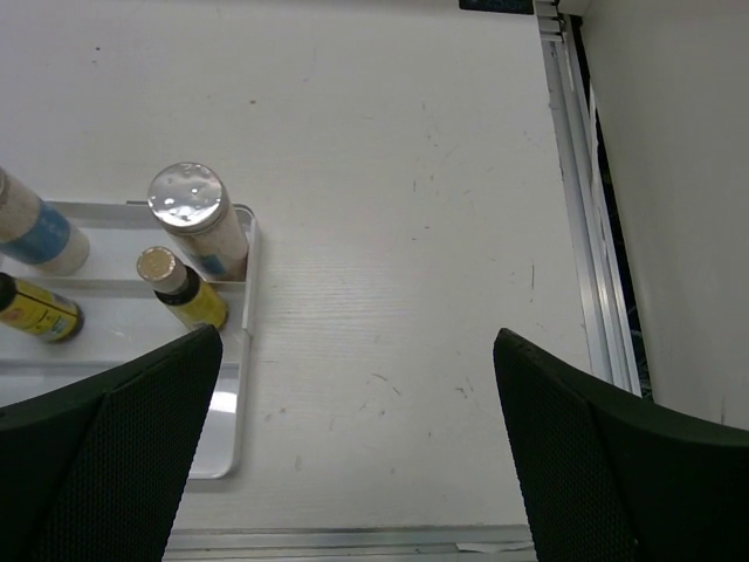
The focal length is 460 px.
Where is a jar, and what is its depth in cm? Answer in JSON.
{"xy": [189, 198], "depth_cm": 35.0}
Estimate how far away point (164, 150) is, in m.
0.54
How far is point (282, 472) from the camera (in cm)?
43.8
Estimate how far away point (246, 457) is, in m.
0.44
